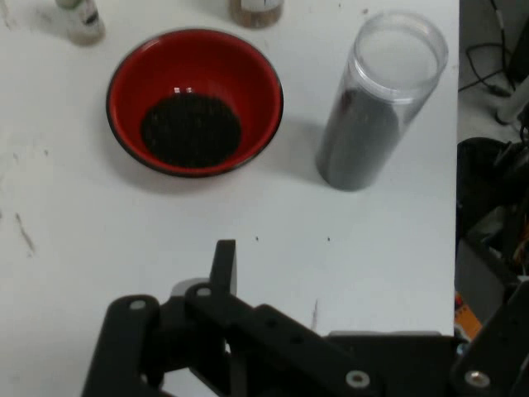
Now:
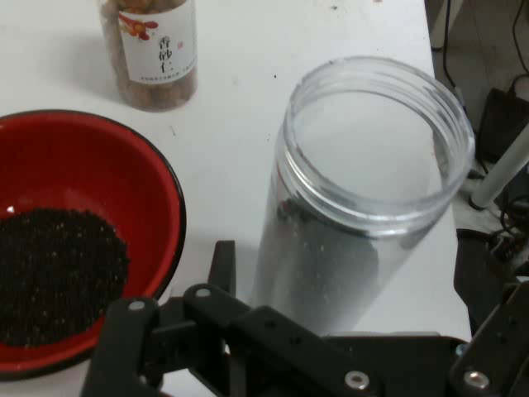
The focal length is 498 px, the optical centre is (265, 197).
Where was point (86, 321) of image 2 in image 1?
[220, 162]
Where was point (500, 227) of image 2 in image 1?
[519, 140]
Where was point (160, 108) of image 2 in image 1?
[257, 27]
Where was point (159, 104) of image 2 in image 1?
[256, 25]
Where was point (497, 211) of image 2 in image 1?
[518, 126]
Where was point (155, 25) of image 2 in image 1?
out of view
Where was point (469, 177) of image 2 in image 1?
[497, 94]
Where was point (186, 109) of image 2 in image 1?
[275, 28]
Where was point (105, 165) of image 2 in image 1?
[229, 67]
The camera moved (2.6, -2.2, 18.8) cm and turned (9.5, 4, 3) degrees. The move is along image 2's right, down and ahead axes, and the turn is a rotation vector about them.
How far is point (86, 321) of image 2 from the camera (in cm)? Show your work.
In image 1: (220, 162)
Lens distortion: small
Without the rotation = (220, 162) rotated by (-9.5, -4, -3) degrees = (185, 248)
Disparity in x = 185 - 86 = 99 px
Pixels from centre = 185 - 265 = -80 px
Depth = (focal length * move right - pixels from centre * move ahead) / disparity = (498 * 2.6 - (-80) * 18.8) / 99 = (1294.8 - (-1504)) / 99 = 2798.8 / 99 = 28.3 cm
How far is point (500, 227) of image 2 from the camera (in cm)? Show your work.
In image 1: (519, 140)
Lens distortion: small
Without the rotation = (519, 140) rotated by (-9.5, -4, -3) degrees = (474, 212)
Disparity in x = 474 - 500 = -26 px
Pixels from centre = 474 - 265 = 209 px
Depth = (focal length * move right - pixels from centre * move ahead) / disparity = (498 * 2.6 - 209 * 18.8) / (-26) = (1294.8 - 3929.2) / (-26) = -2634.4 / (-26) = 101.3 cm
